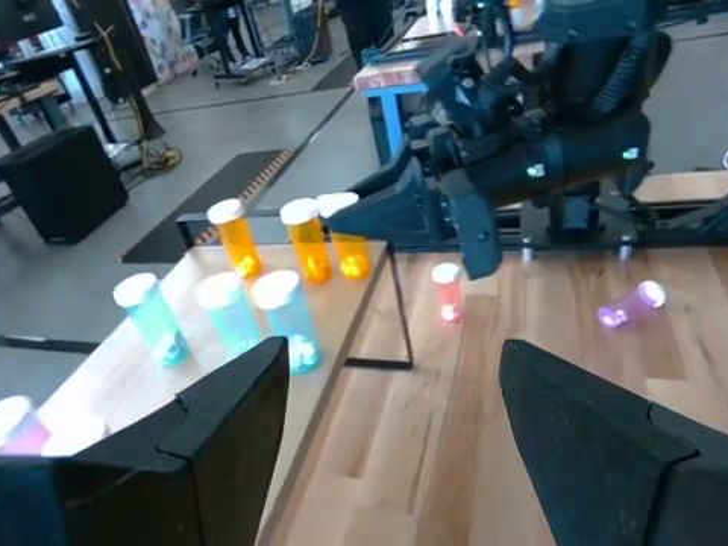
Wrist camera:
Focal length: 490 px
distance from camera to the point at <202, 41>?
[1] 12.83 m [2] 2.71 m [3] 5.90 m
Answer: 3
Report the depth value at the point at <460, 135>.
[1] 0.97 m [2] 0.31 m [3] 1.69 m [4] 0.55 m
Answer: 2
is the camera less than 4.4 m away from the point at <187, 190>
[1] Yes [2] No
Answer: 1
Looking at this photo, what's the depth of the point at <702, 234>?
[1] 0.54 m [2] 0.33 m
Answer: 1
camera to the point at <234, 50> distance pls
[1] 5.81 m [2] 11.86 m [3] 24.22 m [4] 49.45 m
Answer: 1
